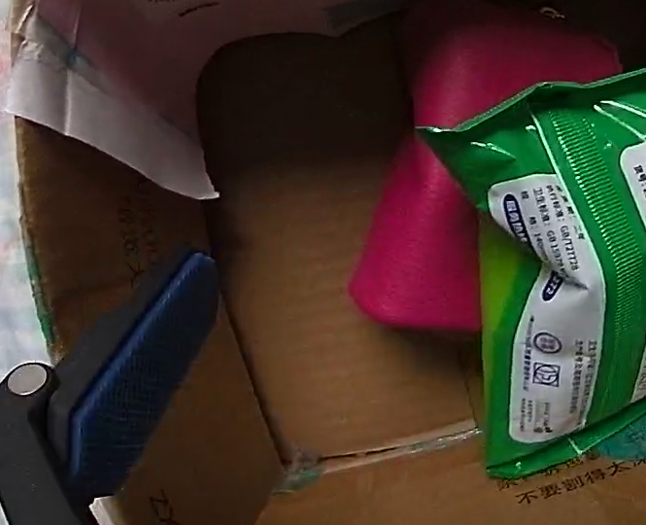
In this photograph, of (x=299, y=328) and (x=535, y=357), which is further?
(x=299, y=328)

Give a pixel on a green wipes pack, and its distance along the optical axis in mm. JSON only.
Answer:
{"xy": [584, 258], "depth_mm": 128}

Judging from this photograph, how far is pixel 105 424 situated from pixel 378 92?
5.81 inches

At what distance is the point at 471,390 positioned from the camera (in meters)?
0.211

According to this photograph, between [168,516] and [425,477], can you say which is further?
[425,477]

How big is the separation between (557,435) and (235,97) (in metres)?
0.148

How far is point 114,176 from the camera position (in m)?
0.148

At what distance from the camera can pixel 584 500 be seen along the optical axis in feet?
0.463

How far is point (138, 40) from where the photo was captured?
0.521 ft

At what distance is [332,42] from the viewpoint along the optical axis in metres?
0.196

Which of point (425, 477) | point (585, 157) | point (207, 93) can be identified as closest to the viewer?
point (585, 157)

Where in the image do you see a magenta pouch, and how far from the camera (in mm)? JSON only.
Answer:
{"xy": [420, 242], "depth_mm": 160}

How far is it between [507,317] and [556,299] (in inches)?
0.55

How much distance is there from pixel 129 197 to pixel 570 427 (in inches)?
5.20

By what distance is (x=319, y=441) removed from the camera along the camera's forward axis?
0.713 feet

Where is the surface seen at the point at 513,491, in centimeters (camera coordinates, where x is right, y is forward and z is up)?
(4.8, 15.7, -6.8)

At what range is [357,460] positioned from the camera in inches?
8.23

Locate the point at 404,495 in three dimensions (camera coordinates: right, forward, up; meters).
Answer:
(0.020, 0.174, -0.073)

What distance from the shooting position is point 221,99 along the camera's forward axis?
202 mm
